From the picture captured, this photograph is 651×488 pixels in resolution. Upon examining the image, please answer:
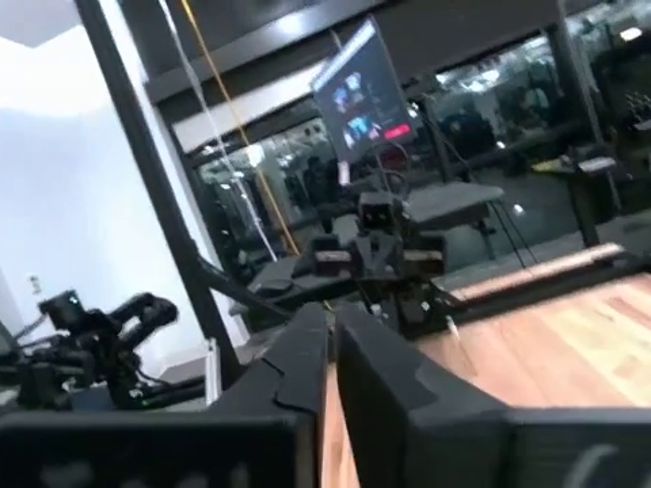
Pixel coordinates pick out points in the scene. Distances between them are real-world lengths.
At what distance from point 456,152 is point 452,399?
3.97 metres

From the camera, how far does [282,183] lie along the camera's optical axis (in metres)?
3.97

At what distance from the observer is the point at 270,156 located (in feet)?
12.92

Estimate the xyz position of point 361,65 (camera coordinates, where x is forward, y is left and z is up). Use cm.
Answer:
(123.6, -9.8, 50.0)

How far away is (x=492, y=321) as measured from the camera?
2.429 ft

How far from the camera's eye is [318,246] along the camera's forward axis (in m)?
0.64

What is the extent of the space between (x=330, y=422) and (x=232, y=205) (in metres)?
3.59

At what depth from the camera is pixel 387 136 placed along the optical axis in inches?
48.51

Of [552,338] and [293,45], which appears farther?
[293,45]

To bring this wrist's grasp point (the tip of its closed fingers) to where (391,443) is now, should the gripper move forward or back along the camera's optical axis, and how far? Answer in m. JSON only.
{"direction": "back", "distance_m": 0.043}

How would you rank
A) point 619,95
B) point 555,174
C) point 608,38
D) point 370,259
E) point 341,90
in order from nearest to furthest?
point 370,259 < point 341,90 < point 619,95 < point 555,174 < point 608,38

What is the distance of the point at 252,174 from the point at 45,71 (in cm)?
177.8

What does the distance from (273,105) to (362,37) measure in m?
2.79

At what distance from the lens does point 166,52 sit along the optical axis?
3.58m

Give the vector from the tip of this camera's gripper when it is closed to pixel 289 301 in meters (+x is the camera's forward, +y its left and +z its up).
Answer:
(1.057, 0.100, -0.135)

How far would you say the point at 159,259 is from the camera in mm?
3223

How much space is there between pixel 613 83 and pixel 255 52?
2510mm

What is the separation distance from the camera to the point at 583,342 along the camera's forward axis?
592 mm

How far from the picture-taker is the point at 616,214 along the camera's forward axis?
11.243 feet

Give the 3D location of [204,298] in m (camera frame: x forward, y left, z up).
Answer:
(0.799, 0.226, -0.102)

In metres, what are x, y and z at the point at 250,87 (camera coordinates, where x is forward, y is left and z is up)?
(3.741, 0.655, 1.352)

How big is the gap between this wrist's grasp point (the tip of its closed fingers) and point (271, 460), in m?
0.07

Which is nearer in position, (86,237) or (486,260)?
(86,237)

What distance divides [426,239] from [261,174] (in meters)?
3.48

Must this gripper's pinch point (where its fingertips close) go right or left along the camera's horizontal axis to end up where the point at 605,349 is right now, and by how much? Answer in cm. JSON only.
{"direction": "right", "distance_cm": 33.9}

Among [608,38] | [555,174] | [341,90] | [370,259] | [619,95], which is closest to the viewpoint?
[370,259]

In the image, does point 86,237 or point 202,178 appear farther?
point 202,178
